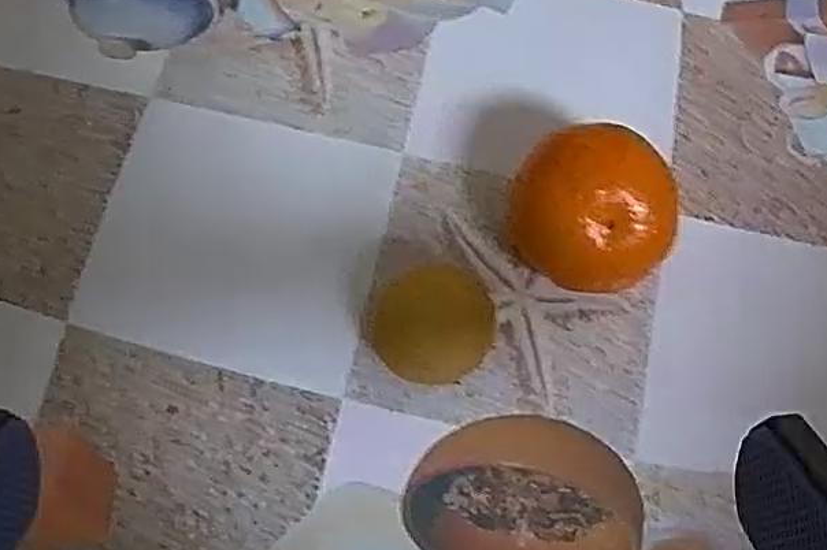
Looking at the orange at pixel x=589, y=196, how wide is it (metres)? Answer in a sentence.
I'd estimate 0.036m.
